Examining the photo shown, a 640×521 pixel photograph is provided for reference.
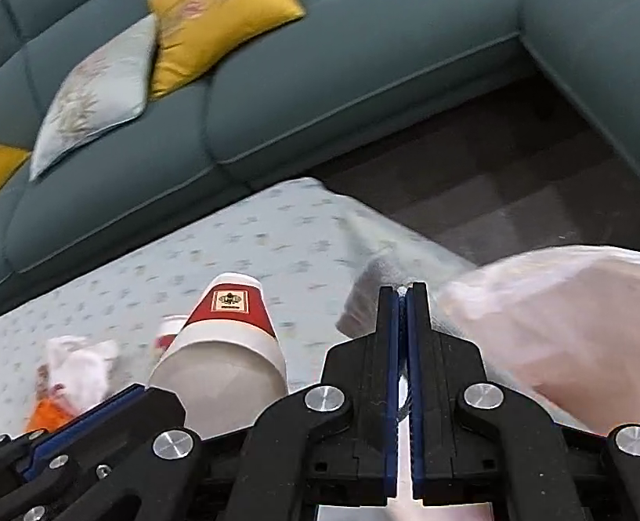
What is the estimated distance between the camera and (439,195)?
3.545 feet

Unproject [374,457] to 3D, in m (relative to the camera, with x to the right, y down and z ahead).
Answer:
(0.008, 0.033, 0.076)

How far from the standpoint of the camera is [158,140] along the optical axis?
1009 millimetres

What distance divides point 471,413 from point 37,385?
0.66 m

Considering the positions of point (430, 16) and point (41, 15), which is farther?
point (41, 15)

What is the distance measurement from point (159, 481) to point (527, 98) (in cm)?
128.1

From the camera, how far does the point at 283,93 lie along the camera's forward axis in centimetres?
91.1

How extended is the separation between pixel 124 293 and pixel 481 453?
2.018 feet

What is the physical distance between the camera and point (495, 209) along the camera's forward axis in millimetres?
988

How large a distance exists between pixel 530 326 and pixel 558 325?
0.083 ft

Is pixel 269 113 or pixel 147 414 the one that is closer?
pixel 147 414

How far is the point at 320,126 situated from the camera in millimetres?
933

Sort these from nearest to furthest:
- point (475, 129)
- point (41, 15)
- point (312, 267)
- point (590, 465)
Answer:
point (590, 465)
point (312, 267)
point (475, 129)
point (41, 15)

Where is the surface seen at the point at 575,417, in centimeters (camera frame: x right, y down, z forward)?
(25.1, 17.1, 43.2)

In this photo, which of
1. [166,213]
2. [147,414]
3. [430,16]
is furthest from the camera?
[166,213]

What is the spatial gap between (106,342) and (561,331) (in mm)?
482

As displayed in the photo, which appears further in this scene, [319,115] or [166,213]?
[166,213]

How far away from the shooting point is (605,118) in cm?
58.4

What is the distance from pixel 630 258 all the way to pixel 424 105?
71.8 cm

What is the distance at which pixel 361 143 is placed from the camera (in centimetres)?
100.5

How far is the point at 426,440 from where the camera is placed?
78 millimetres

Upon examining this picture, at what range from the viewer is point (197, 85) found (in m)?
1.08

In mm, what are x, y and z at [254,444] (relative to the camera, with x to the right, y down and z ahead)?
(-11, 30, 76)
